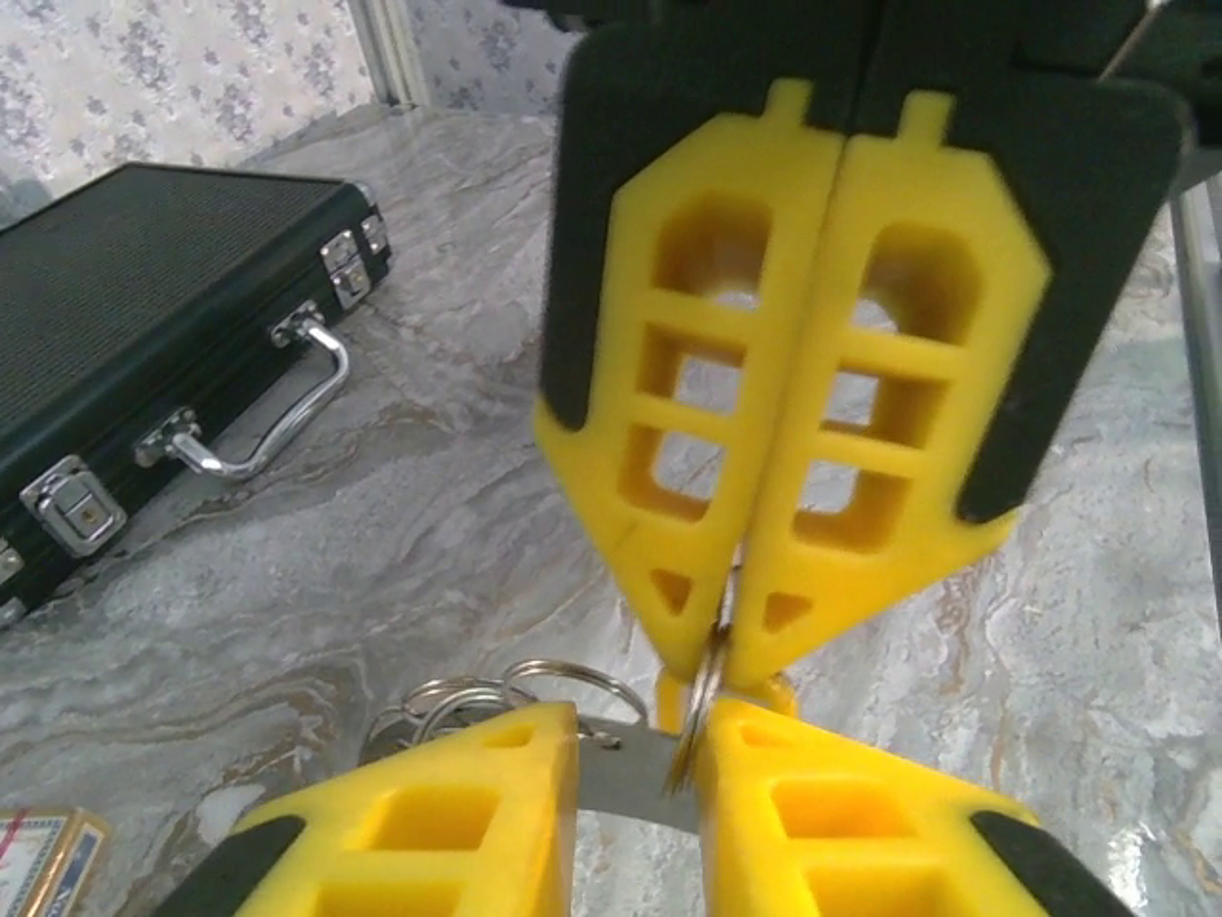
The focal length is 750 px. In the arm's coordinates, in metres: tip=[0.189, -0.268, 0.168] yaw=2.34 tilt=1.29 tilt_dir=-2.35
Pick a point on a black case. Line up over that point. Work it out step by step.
Black case: pixel (149, 285)
Where the gripper would land: (635, 767)
Gap right in the image: about -0.249 m
Gap up in the image: about 0.290 m
Image right, in the arm's axes = (cos(yaw), sin(yaw)) = (cos(2.34), sin(2.34)) = (-0.696, 0.718)
Image up, in the arm's axes = (-sin(yaw), cos(yaw)) = (-0.718, -0.696)
Move = gap right * image right + gap up * image up = -0.249 * (-0.696, 0.718) + 0.290 * (-0.718, -0.696) = (-0.035, -0.381) m
Goal = tip + move = (0.189, -0.268) + (-0.035, -0.381) = (0.154, -0.649) m
Distance to move = sqrt((-0.035)^2 + (-0.381)^2) = 0.383 m
Already lined up (within 0.02 m)? 0.383 >= 0.02, so no
